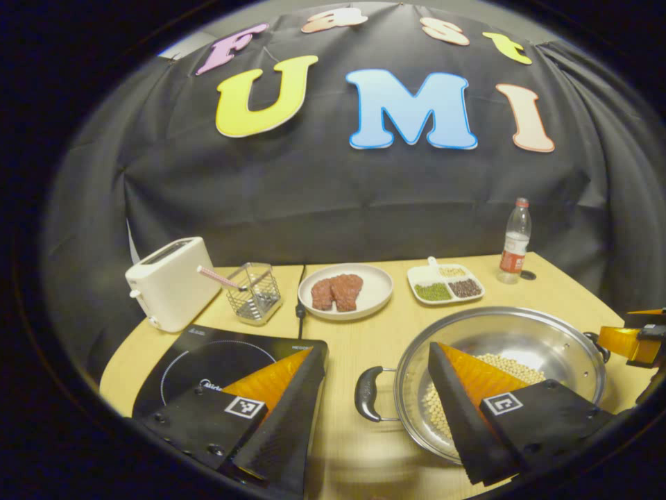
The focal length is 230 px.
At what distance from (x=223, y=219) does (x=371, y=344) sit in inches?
24.85

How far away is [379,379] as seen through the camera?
27.6 cm

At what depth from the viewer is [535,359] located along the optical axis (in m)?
0.190

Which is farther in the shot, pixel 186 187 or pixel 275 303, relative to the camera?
pixel 186 187

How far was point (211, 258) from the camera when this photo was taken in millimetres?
753

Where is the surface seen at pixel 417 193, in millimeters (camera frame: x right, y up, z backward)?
(239, 188, -588)

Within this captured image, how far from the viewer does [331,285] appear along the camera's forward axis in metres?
0.515

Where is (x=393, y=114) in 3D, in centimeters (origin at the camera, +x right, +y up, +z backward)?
(15.7, 45.2, -51.6)

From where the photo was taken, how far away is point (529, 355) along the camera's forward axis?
0.663ft

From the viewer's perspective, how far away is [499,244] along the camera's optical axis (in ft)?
1.956

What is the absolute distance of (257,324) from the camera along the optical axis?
1.423 ft

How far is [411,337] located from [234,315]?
400 millimetres

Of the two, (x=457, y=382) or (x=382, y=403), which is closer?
(x=457, y=382)

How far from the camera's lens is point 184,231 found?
2.356ft

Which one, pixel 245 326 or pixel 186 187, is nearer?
pixel 245 326

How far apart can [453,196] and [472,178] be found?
92mm

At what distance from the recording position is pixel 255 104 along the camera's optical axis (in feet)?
1.721

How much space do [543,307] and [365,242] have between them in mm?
537

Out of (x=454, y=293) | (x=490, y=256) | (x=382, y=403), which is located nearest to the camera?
(x=382, y=403)

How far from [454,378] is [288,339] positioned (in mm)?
280

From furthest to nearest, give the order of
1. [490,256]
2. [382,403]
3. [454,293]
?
[490,256], [454,293], [382,403]

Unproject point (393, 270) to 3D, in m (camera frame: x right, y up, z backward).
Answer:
(0.169, -0.066, -0.609)

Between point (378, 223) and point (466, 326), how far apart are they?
0.435 metres
